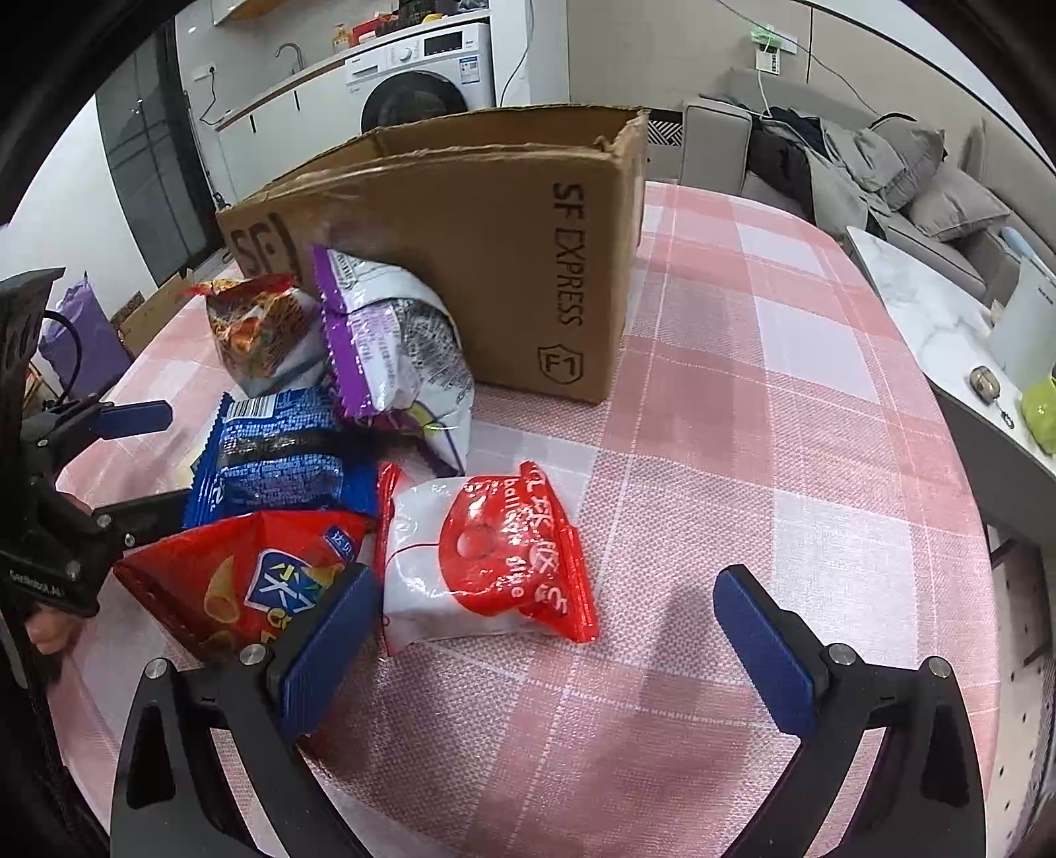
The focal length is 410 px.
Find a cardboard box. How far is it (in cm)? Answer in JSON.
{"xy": [515, 210], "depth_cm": 12.1}
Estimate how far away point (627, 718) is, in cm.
11.3
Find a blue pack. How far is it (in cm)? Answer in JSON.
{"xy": [280, 451], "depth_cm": 12.7}
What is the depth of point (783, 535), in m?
0.149
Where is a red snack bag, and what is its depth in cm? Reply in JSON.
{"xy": [482, 555], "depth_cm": 12.1}
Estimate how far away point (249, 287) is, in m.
0.128
